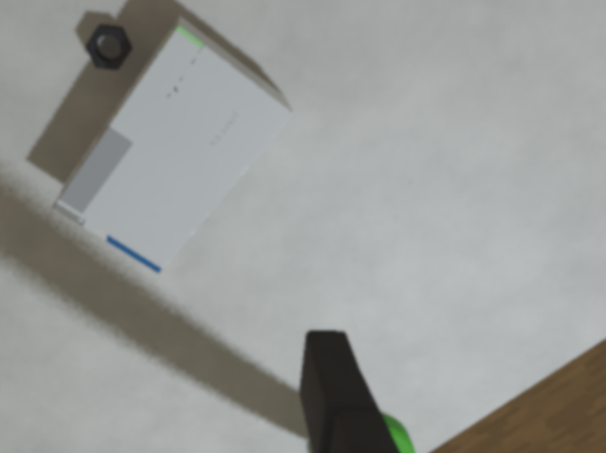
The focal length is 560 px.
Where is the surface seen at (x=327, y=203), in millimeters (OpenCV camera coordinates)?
(16, -17, 434)

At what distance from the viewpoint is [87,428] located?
0.501 m

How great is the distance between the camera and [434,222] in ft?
1.498

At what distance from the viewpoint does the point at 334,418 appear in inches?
3.88

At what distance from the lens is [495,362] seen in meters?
0.533

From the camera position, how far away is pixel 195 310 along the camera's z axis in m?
0.459

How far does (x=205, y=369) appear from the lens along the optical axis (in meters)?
0.489

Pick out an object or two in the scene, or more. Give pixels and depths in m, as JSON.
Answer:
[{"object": "nut", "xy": [99, 56], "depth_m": 0.344}, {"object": "box", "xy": [171, 147], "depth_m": 0.351}]

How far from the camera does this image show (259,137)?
35.8 cm

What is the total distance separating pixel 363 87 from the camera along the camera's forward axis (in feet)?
1.303
